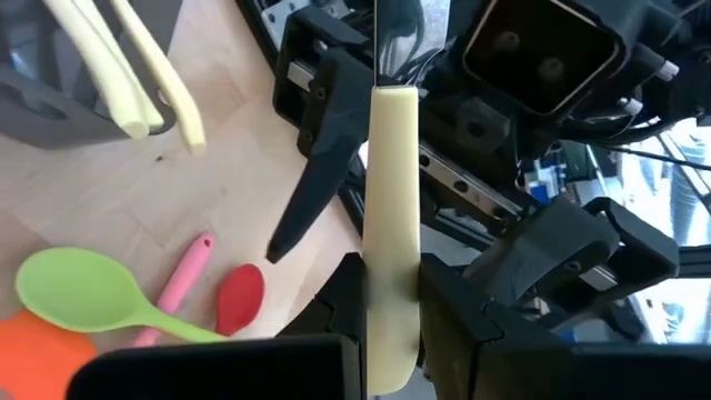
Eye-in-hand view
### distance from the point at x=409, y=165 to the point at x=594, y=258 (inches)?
Roughly 3.8in.

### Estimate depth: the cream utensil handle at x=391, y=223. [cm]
9.3cm from the camera.

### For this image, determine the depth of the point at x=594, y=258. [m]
Depth: 0.141m.

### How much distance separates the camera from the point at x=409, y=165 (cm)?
9.5cm from the camera.

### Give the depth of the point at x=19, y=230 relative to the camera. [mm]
The depth is 188mm.

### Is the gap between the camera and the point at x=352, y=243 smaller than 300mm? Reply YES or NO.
NO

